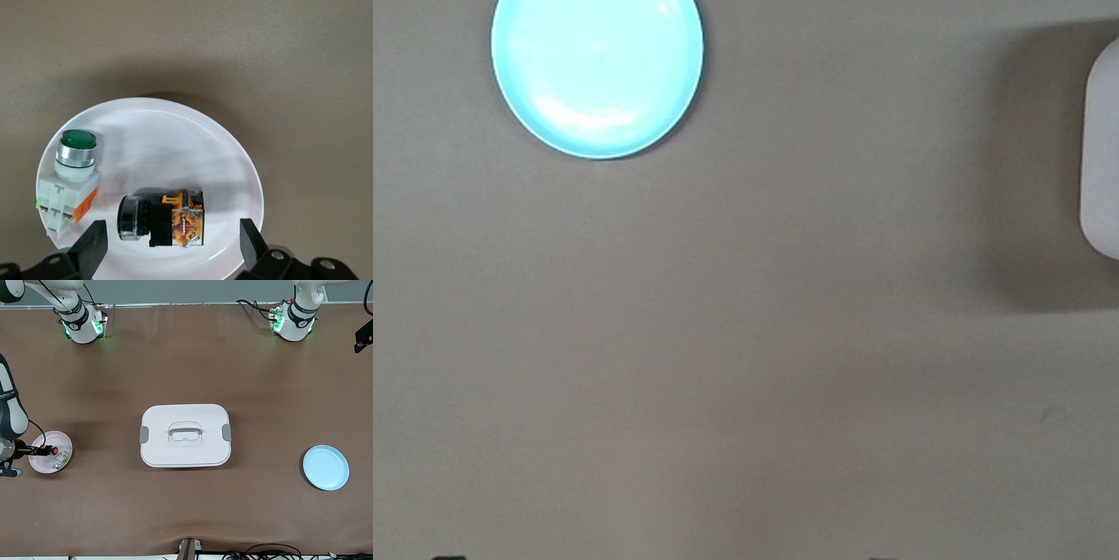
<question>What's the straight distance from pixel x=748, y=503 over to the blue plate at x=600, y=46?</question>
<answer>46.1 cm</answer>
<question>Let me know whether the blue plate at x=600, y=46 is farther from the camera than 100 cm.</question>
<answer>No</answer>
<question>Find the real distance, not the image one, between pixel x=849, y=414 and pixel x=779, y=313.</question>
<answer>12.5 cm</answer>
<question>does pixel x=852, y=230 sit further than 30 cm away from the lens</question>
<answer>Yes</answer>
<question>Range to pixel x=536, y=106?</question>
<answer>60.9 cm</answer>
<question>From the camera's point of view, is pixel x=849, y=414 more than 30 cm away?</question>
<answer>Yes</answer>
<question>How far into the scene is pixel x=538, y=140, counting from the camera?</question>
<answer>62.6 cm</answer>
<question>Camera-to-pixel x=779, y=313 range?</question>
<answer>65.6 cm</answer>
